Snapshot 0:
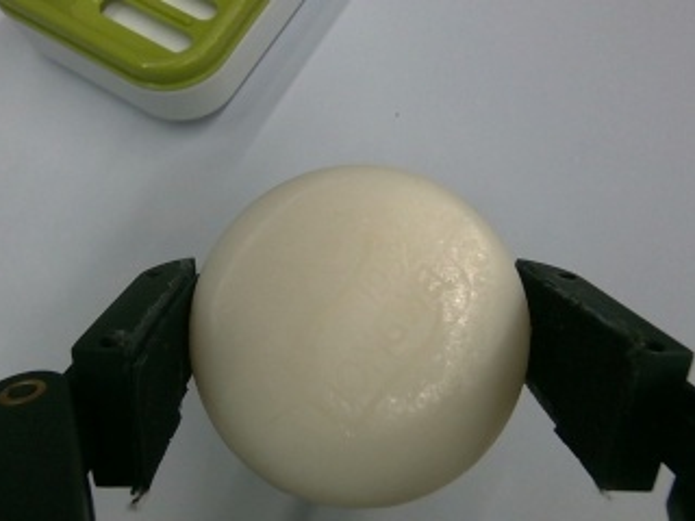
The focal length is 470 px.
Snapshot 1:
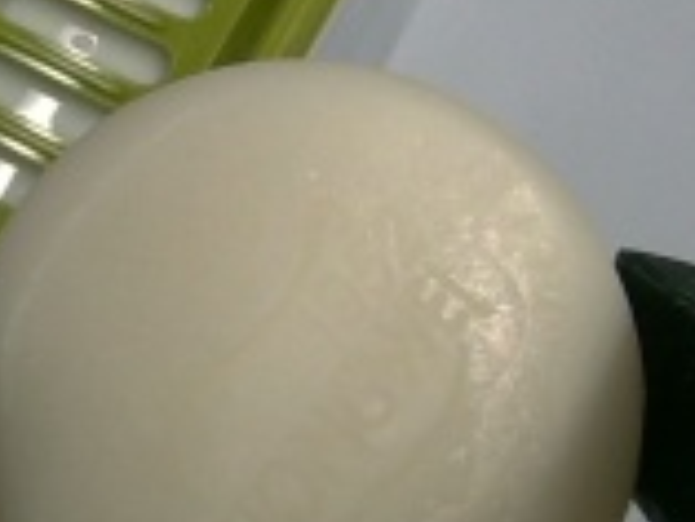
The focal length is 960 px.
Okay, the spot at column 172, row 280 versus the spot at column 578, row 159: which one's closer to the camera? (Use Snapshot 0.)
The nearer one is the spot at column 172, row 280.
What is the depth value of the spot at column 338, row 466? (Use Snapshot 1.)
It's roughly 0.079 m from the lens.
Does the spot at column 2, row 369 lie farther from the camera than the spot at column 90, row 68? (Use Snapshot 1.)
No.
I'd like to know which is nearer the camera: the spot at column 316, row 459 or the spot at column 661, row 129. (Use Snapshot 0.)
The spot at column 316, row 459 is closest.
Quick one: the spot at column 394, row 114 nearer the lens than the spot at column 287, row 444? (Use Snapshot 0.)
No.
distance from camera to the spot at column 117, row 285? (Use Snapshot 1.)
Roughly 0.080 m from the viewpoint.
